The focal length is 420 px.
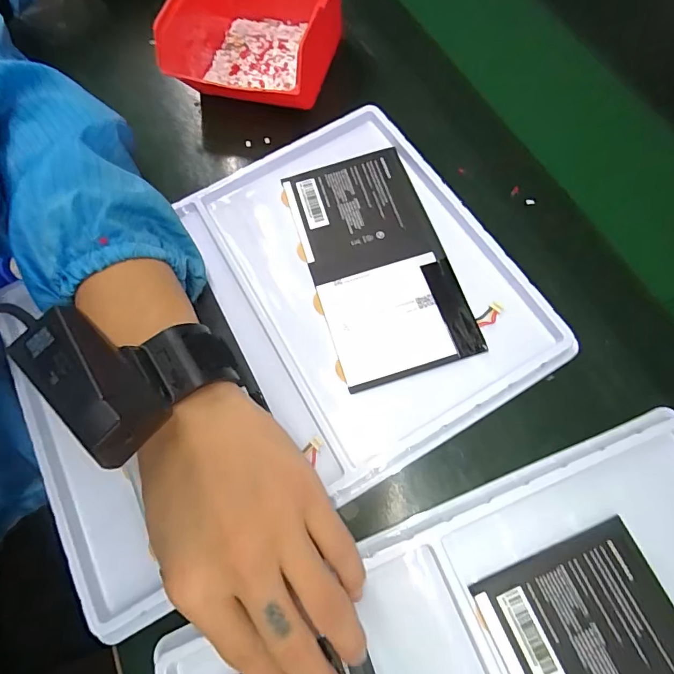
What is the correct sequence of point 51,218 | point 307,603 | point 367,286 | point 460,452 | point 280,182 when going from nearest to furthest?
point 307,603
point 51,218
point 460,452
point 367,286
point 280,182

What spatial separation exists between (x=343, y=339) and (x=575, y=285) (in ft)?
0.557

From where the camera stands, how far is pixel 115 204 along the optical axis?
0.226 m

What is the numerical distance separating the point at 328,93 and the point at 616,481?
0.373 meters

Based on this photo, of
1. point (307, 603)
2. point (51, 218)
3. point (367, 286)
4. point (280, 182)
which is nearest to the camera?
point (307, 603)

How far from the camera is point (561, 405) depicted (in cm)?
26.7

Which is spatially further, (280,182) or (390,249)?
(280,182)

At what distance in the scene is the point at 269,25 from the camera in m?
0.402

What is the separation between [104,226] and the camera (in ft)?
0.739

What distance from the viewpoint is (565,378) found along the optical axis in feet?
0.898

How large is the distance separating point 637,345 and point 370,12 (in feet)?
1.299

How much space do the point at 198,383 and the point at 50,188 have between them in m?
0.129

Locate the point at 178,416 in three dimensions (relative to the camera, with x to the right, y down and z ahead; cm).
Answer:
(-7.6, 3.9, 20.5)

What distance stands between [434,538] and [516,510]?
0.162 ft

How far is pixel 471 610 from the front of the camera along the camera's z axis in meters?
0.224

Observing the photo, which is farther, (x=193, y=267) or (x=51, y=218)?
(x=193, y=267)

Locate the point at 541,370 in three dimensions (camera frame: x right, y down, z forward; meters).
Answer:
(0.126, 0.021, 0.260)

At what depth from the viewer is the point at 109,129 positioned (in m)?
0.256

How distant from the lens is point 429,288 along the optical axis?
287 mm

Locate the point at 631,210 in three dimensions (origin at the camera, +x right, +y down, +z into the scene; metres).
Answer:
(0.265, -0.114, 0.381)

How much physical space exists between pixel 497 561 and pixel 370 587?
0.071m

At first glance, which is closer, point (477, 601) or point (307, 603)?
point (307, 603)

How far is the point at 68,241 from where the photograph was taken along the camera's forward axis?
0.223 metres
